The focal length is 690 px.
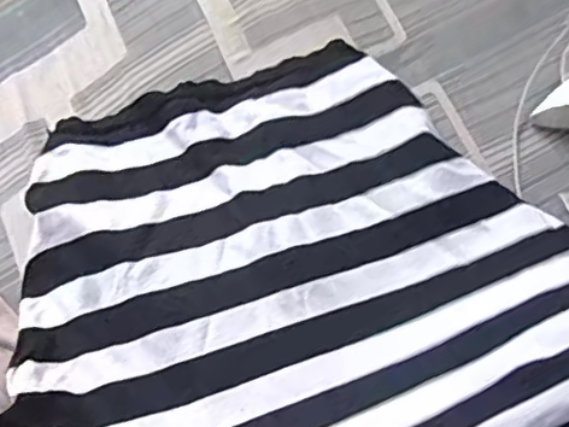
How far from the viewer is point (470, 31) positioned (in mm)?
893

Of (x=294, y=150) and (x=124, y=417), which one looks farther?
(x=294, y=150)

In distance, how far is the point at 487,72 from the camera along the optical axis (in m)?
0.86

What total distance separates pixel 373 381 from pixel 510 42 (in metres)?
0.47

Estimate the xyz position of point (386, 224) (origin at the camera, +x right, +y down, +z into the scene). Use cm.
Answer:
(11.1, 1.7, 76.1)

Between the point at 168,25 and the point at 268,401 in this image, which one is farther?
the point at 168,25

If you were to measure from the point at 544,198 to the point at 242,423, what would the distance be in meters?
0.43

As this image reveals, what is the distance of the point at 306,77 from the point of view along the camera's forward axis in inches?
33.30

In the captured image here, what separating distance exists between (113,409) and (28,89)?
402 mm

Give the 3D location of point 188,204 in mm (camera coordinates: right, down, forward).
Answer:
(-104, -6, 761)

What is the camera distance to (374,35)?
89.2 centimetres

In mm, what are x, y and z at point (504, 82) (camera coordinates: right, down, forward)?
(261, -149, 855)

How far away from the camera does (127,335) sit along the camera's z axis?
71.5cm

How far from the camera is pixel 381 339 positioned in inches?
27.33

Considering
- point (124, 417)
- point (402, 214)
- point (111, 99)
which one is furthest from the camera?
point (111, 99)

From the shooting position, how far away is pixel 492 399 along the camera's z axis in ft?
1.90

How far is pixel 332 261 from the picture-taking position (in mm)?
746

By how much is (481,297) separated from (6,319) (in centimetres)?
49.4

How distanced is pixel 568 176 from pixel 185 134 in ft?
1.45

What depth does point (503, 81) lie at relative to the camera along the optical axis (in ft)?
2.81

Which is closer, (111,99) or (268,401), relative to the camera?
(268,401)

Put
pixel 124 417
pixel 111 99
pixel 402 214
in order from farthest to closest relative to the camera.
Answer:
pixel 111 99 → pixel 402 214 → pixel 124 417

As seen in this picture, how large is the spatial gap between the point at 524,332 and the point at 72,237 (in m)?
0.47
